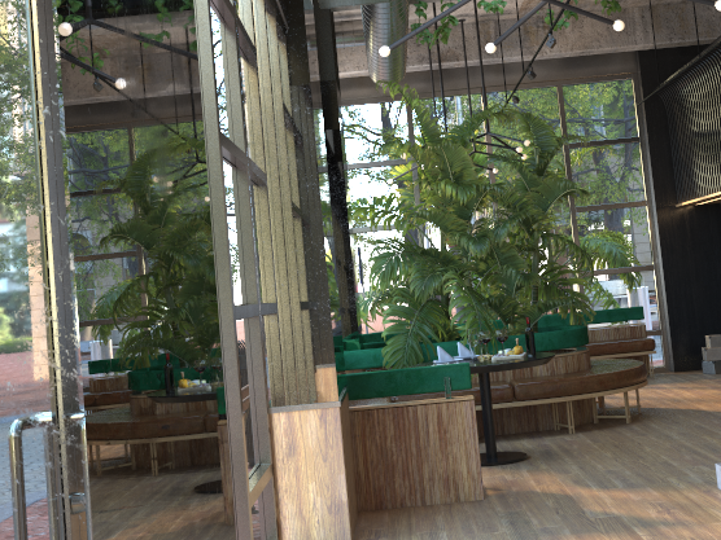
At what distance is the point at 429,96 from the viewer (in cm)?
1447

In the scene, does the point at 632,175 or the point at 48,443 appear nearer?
the point at 48,443

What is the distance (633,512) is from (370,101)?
889cm

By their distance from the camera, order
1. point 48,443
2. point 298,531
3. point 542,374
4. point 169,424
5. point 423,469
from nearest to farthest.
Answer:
point 48,443
point 169,424
point 298,531
point 423,469
point 542,374

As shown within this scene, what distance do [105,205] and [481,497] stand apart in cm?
604

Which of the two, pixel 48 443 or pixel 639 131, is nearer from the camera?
pixel 48 443

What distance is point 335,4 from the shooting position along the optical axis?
25.7ft

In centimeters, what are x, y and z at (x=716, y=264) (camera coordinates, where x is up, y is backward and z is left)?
(7, -1417, -441)

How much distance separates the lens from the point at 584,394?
9710 mm

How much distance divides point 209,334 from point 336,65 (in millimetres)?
8858

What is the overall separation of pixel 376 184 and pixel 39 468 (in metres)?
13.3

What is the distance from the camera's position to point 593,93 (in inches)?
570

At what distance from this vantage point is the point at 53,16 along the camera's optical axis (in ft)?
4.34

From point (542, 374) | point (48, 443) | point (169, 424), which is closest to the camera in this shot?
point (48, 443)

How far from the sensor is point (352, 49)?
13.7 metres

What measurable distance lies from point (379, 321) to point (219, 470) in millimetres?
12317

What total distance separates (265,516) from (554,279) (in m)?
5.63

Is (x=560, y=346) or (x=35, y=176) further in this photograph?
(x=560, y=346)

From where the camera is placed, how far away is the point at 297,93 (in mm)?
6299

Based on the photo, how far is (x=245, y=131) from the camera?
20.7 feet

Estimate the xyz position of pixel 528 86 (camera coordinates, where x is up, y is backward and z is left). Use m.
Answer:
(2.34, -14.44, -2.13)

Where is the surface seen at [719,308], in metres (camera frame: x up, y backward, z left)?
(-0.48, -14.15, -4.43)

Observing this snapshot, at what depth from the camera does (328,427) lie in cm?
626
